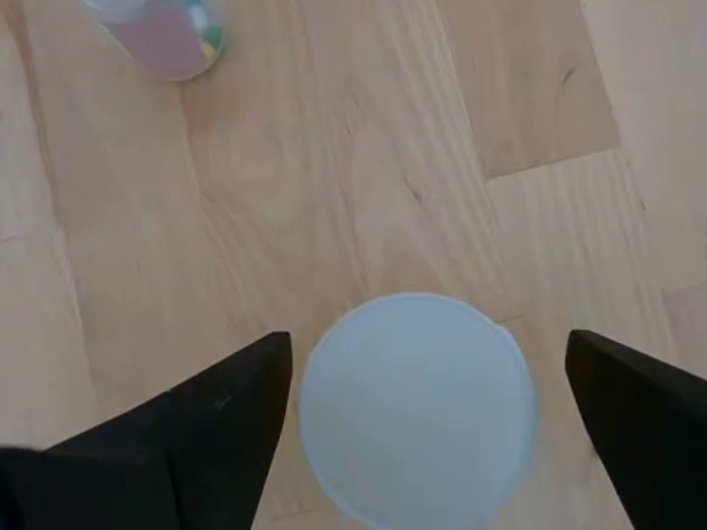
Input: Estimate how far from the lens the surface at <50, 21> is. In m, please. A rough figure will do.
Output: 0.17 m
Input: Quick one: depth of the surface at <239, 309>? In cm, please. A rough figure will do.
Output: 16 cm
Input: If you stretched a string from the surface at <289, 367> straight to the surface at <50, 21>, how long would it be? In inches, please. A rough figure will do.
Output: 6 in
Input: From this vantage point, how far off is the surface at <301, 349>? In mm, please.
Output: 154 mm
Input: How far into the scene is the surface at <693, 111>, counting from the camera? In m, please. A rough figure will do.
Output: 0.15 m
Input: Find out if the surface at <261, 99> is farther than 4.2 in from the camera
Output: yes
